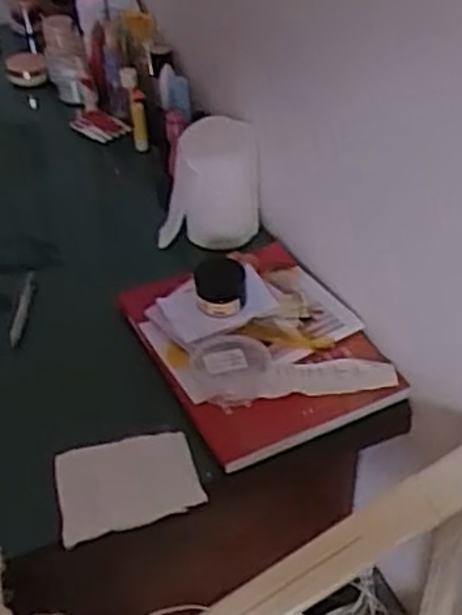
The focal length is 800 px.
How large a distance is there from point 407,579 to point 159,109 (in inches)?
27.28

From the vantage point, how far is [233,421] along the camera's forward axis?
0.780 m

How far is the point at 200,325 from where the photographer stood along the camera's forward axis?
2.783 ft

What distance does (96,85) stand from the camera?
1.249 metres

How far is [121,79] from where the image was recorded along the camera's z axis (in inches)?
47.65

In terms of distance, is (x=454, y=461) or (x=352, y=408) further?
(x=352, y=408)

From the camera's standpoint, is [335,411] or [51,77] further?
[51,77]

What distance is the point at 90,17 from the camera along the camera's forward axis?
1240mm

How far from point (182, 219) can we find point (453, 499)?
20.01 inches

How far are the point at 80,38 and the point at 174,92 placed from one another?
0.672ft

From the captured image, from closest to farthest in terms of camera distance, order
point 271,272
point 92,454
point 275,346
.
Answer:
point 92,454 → point 275,346 → point 271,272

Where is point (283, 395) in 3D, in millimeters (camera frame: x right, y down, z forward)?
(52, 88, 796)

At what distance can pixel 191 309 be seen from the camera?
0.861 m

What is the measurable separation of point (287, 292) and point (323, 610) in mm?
407

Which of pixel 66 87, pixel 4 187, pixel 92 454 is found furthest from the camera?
pixel 4 187

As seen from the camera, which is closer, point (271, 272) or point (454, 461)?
point (454, 461)

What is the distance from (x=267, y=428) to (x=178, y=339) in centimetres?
14.3

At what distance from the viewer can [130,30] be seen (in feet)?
3.913

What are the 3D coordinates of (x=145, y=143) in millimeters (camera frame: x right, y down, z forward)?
(-119, -230, 1167)

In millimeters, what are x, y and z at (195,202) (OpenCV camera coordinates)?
(-41, -123, 963)

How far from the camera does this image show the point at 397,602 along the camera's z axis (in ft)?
3.260

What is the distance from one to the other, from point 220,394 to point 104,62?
65.6cm

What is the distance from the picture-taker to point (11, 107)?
4.851ft
